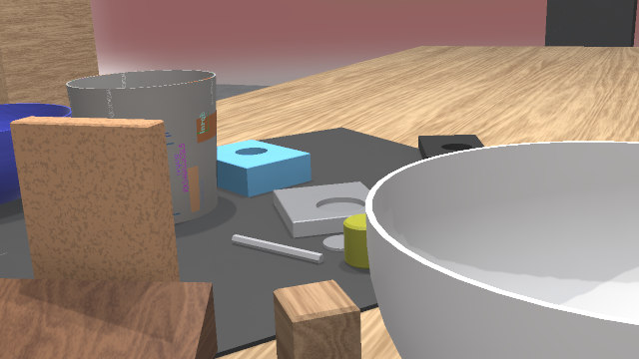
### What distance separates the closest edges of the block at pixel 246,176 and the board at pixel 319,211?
1.0 inches

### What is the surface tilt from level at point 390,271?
89°

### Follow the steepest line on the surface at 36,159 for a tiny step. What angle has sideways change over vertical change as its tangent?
0°

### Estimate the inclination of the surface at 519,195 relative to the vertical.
11°

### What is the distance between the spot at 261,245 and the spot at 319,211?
1.9 inches

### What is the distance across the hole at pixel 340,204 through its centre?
1.2 inches

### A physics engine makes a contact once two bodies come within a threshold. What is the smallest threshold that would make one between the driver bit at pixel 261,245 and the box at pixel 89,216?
3.4 inches

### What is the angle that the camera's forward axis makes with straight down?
74°

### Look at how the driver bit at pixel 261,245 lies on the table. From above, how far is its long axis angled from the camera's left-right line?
35°

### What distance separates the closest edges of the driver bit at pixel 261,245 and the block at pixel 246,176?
3.4 inches

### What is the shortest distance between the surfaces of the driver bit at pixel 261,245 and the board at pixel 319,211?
0.8 inches

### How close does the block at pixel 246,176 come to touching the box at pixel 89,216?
7.3 inches

